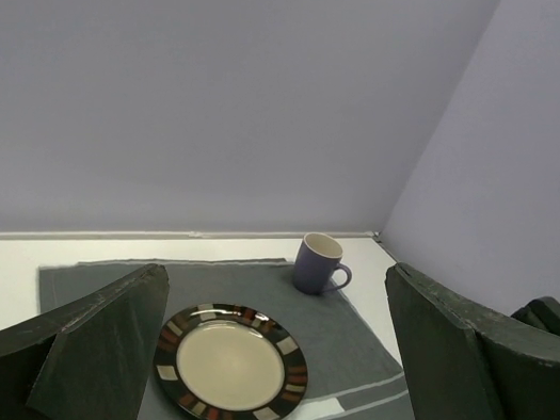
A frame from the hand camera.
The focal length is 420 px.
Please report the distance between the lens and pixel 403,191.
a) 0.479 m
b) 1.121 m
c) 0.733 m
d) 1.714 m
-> b
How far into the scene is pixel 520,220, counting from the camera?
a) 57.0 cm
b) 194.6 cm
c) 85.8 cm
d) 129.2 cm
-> c
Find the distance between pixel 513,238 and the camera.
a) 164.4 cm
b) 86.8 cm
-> b
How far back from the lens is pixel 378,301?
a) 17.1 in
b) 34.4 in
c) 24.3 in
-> b
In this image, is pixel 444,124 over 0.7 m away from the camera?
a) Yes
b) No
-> a
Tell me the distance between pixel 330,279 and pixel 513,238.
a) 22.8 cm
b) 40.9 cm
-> b
